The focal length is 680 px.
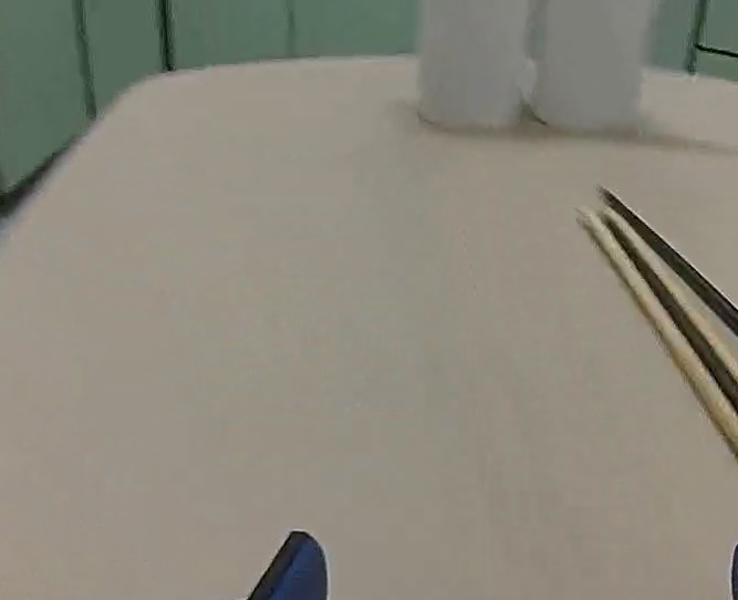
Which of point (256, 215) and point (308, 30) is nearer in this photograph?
point (256, 215)

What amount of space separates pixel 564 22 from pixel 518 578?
33.1cm

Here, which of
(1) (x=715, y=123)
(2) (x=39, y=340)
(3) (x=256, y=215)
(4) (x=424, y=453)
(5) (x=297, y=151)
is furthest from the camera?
(1) (x=715, y=123)

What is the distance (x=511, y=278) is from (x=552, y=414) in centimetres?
7.8

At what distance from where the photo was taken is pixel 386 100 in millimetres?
453

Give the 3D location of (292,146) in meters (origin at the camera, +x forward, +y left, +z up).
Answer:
(0.389, 0.047, 0.088)

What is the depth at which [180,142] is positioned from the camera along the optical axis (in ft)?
1.340

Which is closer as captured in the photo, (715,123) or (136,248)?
(136,248)

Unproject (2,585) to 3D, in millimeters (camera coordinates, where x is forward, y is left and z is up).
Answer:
(158, 107, -74)

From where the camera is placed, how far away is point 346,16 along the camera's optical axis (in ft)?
6.370

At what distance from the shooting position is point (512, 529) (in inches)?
6.64

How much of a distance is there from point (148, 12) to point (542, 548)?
225.5 centimetres

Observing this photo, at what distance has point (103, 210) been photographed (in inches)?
13.28

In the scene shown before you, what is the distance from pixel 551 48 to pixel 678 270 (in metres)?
0.186

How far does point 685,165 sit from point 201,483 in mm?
325

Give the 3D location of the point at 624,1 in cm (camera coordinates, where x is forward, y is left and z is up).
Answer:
(35.9, -14.3, 18.3)

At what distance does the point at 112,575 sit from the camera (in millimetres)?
162

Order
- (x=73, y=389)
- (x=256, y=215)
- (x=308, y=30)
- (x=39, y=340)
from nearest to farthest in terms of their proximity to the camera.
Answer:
(x=73, y=389) → (x=39, y=340) → (x=256, y=215) → (x=308, y=30)

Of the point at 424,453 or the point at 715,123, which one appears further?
the point at 715,123

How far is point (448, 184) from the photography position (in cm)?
34.2

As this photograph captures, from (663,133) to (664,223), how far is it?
0.455 feet

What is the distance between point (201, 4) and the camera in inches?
80.74

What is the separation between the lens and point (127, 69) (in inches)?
78.28
